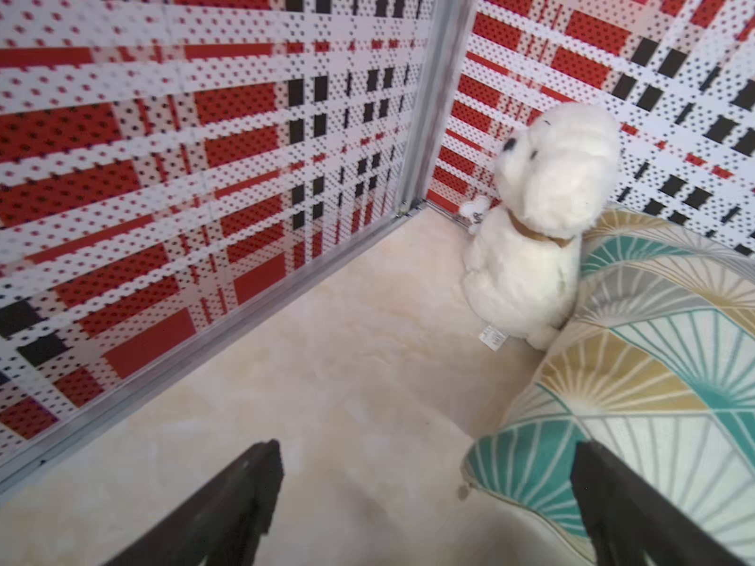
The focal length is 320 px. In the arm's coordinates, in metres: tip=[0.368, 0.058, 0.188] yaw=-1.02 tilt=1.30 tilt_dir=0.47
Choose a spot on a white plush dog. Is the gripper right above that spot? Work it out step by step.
White plush dog: pixel (557, 166)
Where the gripper would land: (353, 561)
Gap right in the picture ~ 0.108 m
Gap up in the picture ~ 0.212 m
Picture right, in the arm's axes = (cos(yaw), sin(yaw)) = (cos(-1.02), sin(-1.02)) = (0.523, -0.852)
Picture up, in the arm's axes = (-sin(yaw), cos(yaw)) = (0.852, 0.523)
Move = gap right * picture right + gap up * picture up = 0.108 * (0.523, -0.852) + 0.212 * (0.852, 0.523) = (0.237, 0.019) m
Target = tip + move = (0.368, 0.058) + (0.237, 0.019) = (0.605, 0.077) m
Length of the move = sqrt(0.237**2 + 0.019**2) = 0.238 m
Lined up (within 0.02 m)? 0.238 >= 0.02, so no
